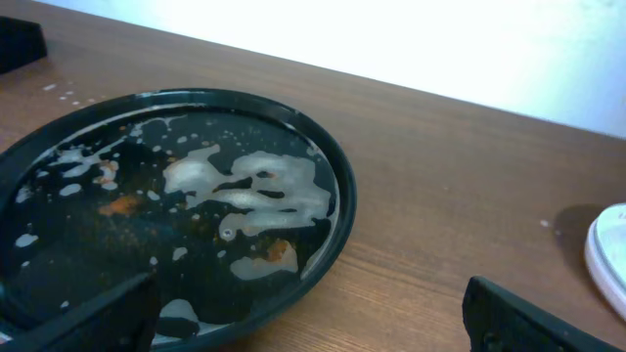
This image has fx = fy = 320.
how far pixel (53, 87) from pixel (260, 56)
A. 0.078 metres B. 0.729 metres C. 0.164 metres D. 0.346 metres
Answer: D
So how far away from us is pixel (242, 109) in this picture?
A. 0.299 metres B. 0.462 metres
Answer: B
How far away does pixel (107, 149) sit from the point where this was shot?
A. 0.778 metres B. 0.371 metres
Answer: B
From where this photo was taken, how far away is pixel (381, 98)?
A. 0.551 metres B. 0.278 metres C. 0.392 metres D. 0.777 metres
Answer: A
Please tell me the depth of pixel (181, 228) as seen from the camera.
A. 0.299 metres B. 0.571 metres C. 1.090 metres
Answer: A
